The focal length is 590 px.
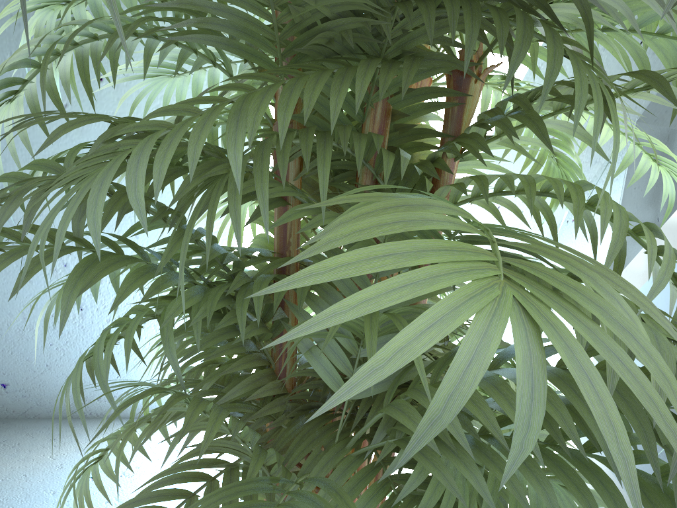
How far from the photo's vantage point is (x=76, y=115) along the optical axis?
47 cm

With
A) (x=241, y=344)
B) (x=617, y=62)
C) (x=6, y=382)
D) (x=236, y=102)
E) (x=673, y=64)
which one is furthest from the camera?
(x=6, y=382)

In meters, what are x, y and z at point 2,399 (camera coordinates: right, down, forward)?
(-1.25, 0.55, 2.19)

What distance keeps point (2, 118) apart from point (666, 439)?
0.65m

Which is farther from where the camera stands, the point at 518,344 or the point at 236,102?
the point at 236,102

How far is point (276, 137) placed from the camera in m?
0.53

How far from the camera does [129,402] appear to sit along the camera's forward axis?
421 millimetres

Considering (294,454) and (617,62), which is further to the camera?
(617,62)

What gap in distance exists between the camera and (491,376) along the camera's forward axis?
17.0 inches

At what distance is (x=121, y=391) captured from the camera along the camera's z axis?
2296 mm

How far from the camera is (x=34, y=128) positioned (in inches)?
56.9

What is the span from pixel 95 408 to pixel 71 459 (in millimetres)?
318

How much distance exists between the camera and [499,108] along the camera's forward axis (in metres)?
0.53

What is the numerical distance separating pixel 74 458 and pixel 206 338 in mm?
1784

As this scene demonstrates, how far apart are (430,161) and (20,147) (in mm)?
1299

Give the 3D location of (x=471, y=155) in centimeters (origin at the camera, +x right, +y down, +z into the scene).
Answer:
(14, -11, 63)

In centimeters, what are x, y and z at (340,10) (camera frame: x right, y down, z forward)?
(0, -20, 49)

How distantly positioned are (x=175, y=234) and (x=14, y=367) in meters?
1.90

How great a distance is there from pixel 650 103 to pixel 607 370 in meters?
1.66

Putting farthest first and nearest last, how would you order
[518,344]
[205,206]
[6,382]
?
[6,382], [205,206], [518,344]

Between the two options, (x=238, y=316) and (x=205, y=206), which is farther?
(x=205, y=206)

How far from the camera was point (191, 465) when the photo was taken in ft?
2.02

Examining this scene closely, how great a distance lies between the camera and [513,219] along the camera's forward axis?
200 cm
